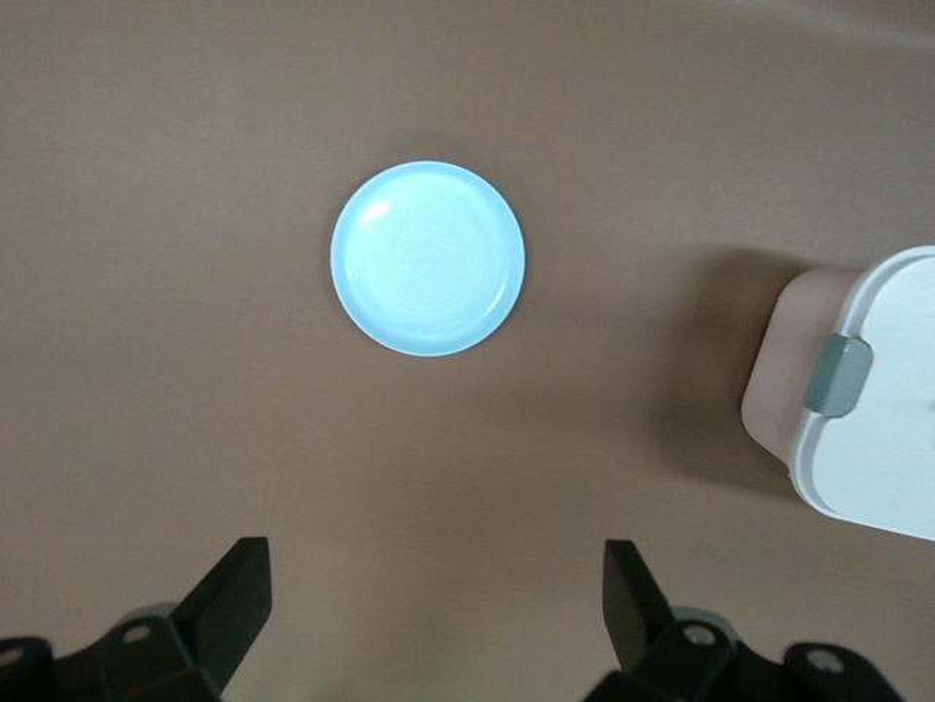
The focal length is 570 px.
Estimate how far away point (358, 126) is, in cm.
53.4
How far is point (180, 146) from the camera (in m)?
0.53
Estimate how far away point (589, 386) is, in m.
0.60
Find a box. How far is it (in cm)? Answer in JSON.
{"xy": [877, 410], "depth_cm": 46.4}
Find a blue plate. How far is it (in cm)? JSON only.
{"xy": [425, 256], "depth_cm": 55.7}
